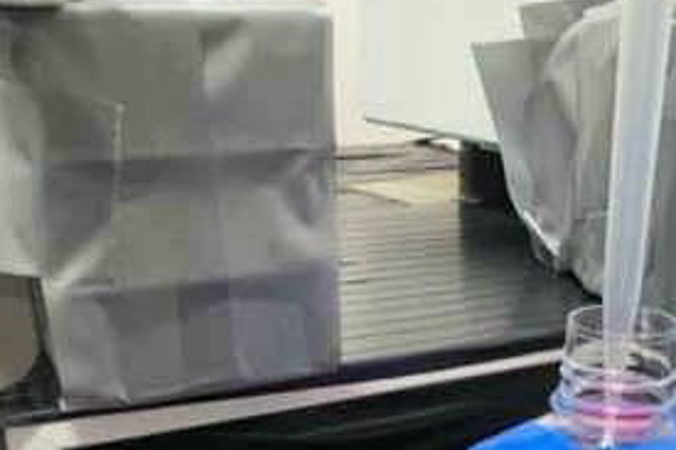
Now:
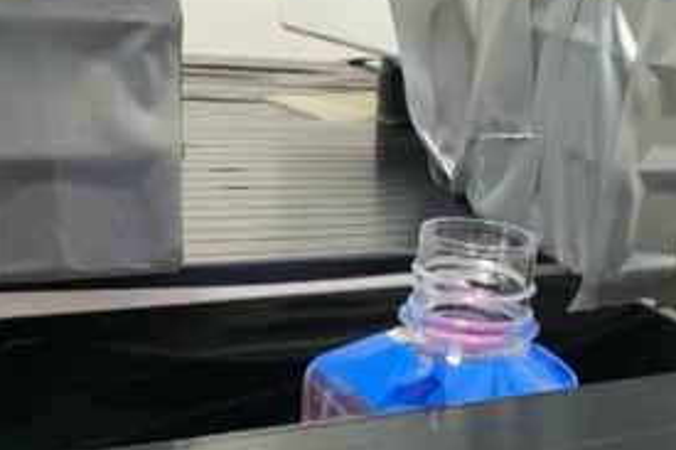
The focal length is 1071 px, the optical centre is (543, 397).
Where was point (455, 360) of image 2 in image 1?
[609, 445]
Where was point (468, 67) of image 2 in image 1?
[567, 150]
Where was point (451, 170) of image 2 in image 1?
[555, 248]
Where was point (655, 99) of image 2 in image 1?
out of view
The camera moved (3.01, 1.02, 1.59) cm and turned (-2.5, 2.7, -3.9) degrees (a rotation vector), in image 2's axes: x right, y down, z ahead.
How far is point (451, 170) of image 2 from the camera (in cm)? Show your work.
Match in image 1: (555, 248)
Lens distortion: small
Corrected for the turn = (555, 248) rotated by (2.5, -2.7, 3.9) degrees = (516, 199)
Parallax in x = 516 - 451 = 65 px
Pixels from centre = 516 - 543 = -27 px
Depth = (focal length * move right - pixels from centre * move ahead) / parallax = (1071 * 3.01 - (-27) * 1.59) / 65 = (3223.71 - (-42.93)) / 65 = 3266.64 / 65 = 50.3 cm
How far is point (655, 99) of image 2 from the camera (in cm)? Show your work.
Match in image 1: out of view, so can't triangulate
Depth: about 38.5 cm
